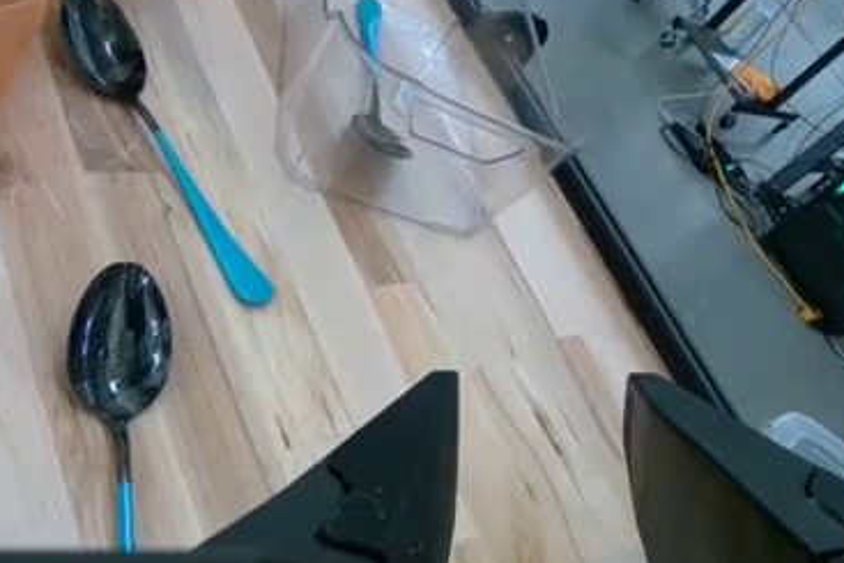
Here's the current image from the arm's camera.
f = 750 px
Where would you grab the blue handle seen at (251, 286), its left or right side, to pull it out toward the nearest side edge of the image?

left

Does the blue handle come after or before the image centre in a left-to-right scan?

before

